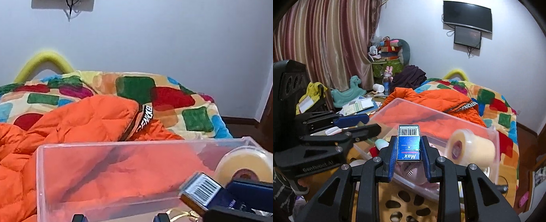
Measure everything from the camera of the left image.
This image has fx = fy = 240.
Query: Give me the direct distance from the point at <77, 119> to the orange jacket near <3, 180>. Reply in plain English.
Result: 0.134 m
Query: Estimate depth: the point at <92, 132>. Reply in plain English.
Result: It's 0.328 m away.
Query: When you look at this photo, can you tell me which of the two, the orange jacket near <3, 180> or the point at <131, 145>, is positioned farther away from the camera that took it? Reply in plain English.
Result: That's the orange jacket near <3, 180>.
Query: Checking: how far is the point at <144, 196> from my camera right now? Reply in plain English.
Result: It's roughly 0.267 m from the lens.
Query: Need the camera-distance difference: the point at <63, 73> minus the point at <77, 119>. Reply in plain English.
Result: About 1.333 m further away.
